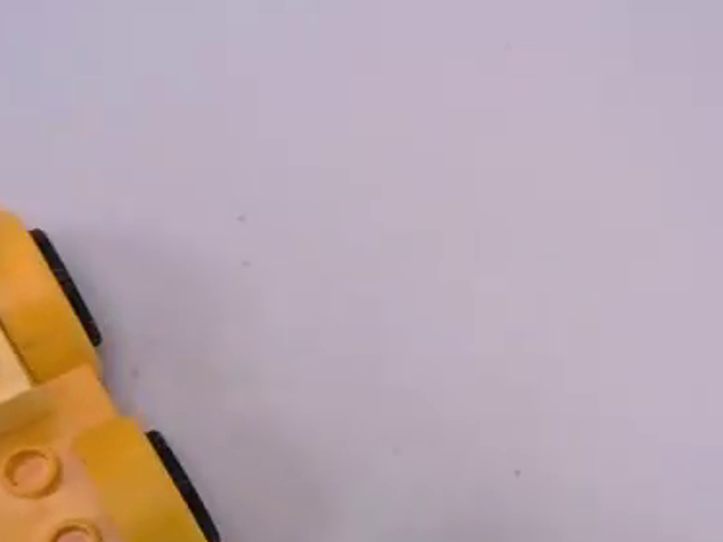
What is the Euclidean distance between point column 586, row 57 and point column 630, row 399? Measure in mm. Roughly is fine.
109 mm

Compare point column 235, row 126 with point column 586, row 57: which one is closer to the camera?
point column 235, row 126

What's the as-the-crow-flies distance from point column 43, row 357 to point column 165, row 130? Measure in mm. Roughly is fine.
73 mm

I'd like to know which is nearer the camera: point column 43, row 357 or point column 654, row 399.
point column 43, row 357

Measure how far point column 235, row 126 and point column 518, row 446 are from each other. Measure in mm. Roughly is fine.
107 mm

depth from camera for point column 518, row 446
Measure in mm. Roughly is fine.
181 mm

